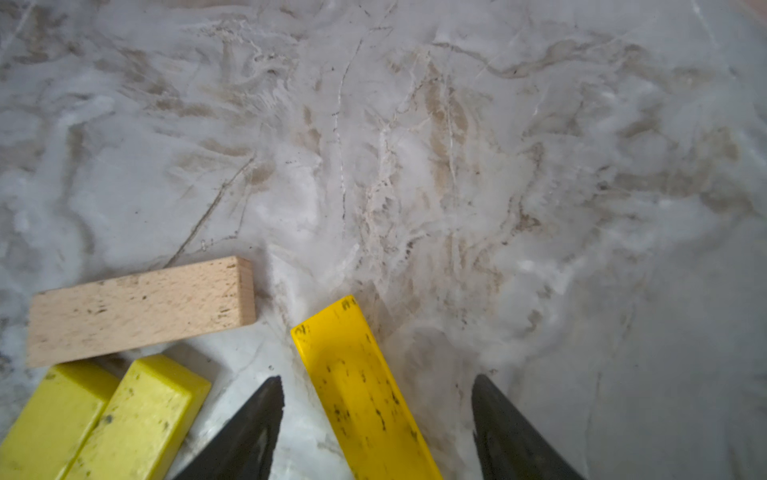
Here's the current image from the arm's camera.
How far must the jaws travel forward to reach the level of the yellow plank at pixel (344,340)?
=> 2.0 cm forward.
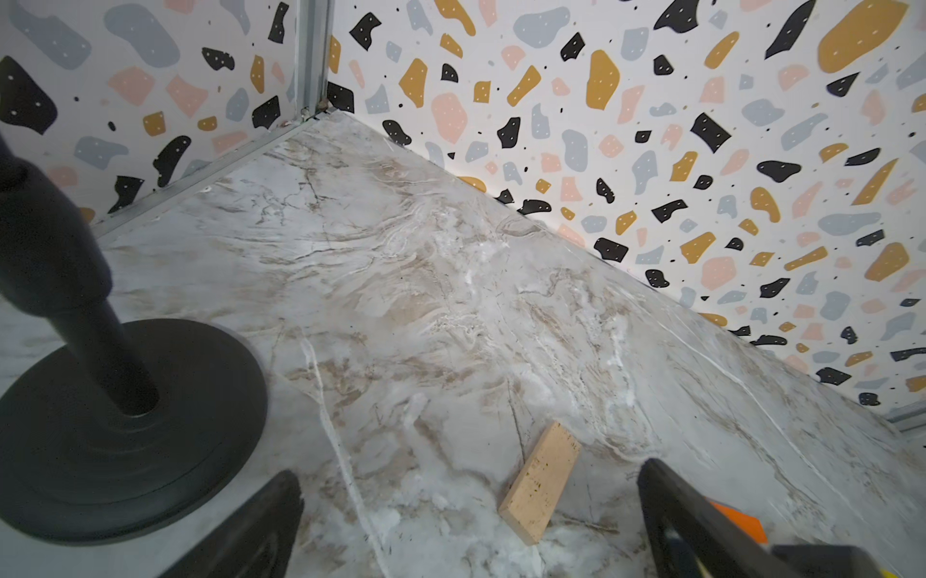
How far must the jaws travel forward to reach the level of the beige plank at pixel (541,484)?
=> 9.4 cm forward.
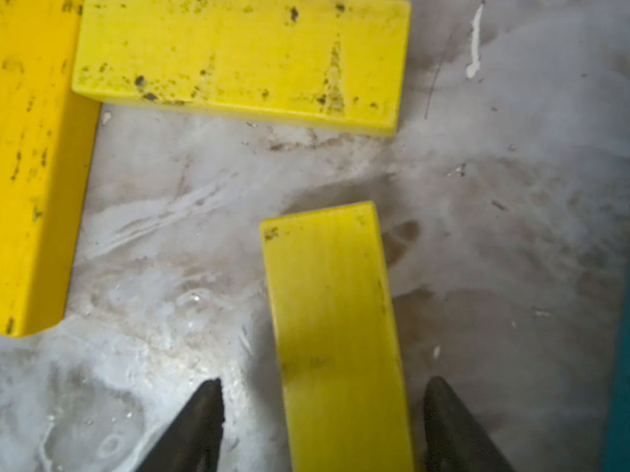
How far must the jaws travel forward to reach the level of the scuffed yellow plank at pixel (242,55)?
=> 3.8 cm forward.
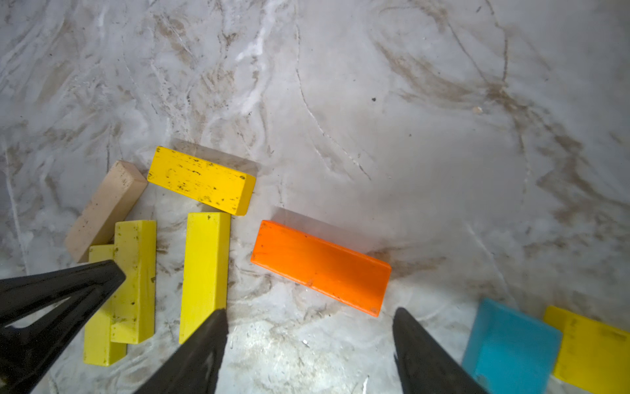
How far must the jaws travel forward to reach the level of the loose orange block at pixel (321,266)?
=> 4.5 cm forward.
